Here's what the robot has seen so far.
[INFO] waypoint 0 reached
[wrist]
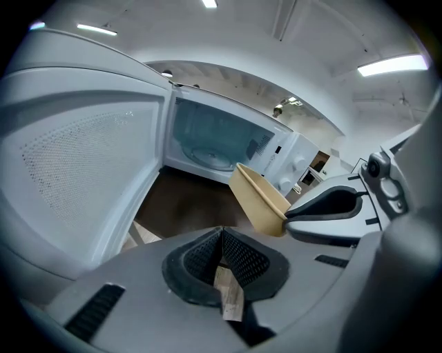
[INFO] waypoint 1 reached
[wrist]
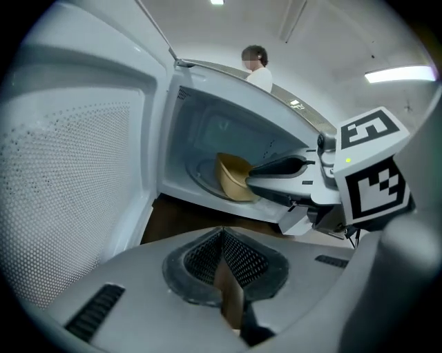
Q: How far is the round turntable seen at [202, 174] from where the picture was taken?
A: About 27.7 centimetres.
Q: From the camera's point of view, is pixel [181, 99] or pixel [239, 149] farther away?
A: Pixel [239, 149].
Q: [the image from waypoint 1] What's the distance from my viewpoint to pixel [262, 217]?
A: About 24.6 centimetres.
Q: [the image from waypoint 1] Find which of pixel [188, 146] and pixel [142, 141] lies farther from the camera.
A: Pixel [188, 146].
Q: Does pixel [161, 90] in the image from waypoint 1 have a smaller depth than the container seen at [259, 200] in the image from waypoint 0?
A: Yep.
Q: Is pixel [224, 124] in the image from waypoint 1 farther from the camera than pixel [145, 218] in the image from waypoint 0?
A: Yep.
